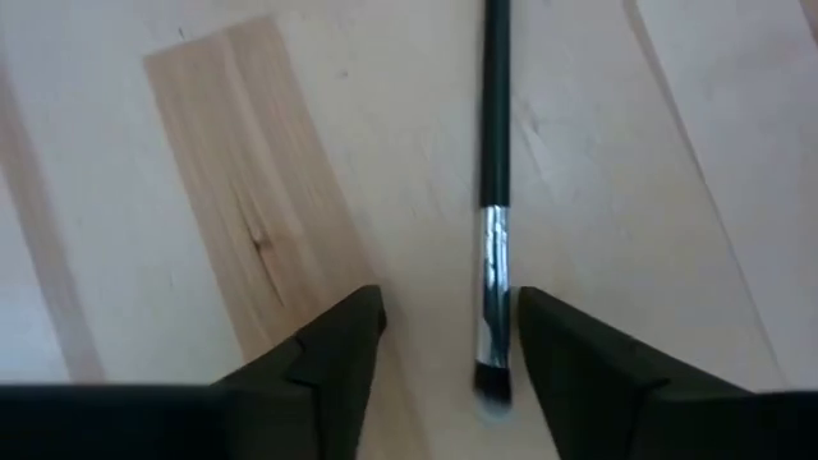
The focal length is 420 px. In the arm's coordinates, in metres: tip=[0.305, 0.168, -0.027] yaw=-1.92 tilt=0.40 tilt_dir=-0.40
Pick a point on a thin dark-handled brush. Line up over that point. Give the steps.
Thin dark-handled brush: pixel (493, 152)
Going straight down, the gripper lands at: (449, 304)
Gap right in the picture ≈ 0.008 m
Gap up in the picture ≈ 0.036 m
Picture right, in the arm's axes = (cos(yaw), sin(yaw)) = (cos(-1.92), sin(-1.92)) = (-0.342, -0.940)
Picture up, in the arm's axes = (-sin(yaw), cos(yaw)) = (0.940, -0.342)
Move = gap right × picture right + gap up × picture up = 0.008 × (-0.342, -0.940) + 0.036 × (0.940, -0.342) = (0.031, -0.020) m
Target = tip + move = (0.305, 0.168) + (0.031, -0.020) = (0.336, 0.148) m
Length of the move = √(0.031² + (-0.020)²) = 0.037 m
Already lined up (within 0.02 m)? 0.037 ≥ 0.02, so no
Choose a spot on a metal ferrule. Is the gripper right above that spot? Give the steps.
Metal ferrule: pixel (492, 276)
Going straight down, the gripper lands at: (449, 304)
Gap right in the picture ≈ 0.008 m
Gap up in the picture ≈ 0.008 m
Picture right, in the arm's axes = (cos(yaw), sin(yaw)) = (cos(-1.92), sin(-1.92)) = (-0.342, -0.940)
Picture up, in the arm's axes = (-sin(yaw), cos(yaw)) = (0.940, -0.342)
Move = gap right × picture right + gap up × picture up = 0.008 × (-0.342, -0.940) + 0.008 × (0.940, -0.342) = (0.005, -0.010) m
Target = tip + move = (0.305, 0.168) + (0.005, -0.010) = (0.310, 0.158) m
Length of the move = √(0.005² + (-0.010)²) = 0.011 m
Lined up (within 0.02 m)? 0.011 < 0.02, so yes
